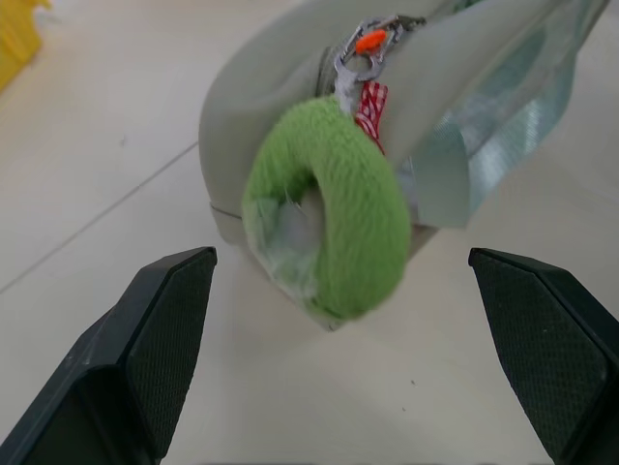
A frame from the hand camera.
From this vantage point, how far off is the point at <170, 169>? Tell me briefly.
Roughly 28.7 cm.
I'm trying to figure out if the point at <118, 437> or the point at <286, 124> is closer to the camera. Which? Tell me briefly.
The point at <118, 437>, by the look of it.
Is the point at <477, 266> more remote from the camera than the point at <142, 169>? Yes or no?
No.
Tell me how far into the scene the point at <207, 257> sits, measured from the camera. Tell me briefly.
Roughly 9.8 cm.
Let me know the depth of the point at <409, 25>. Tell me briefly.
12.9 cm.
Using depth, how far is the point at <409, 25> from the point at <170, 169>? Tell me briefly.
Approximately 21.2 cm.
